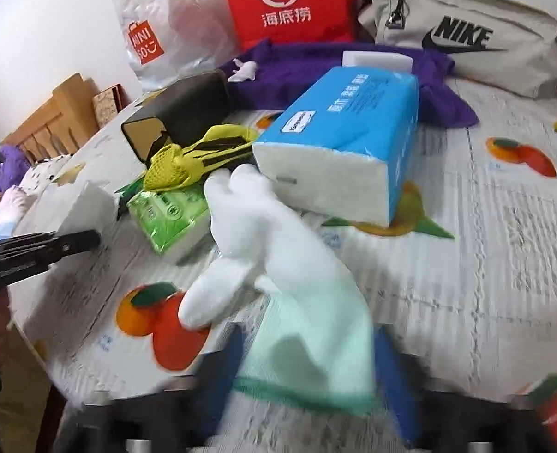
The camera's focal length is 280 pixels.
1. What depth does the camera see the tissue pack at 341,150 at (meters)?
About 0.151 m
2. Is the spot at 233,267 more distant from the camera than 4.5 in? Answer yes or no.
Yes
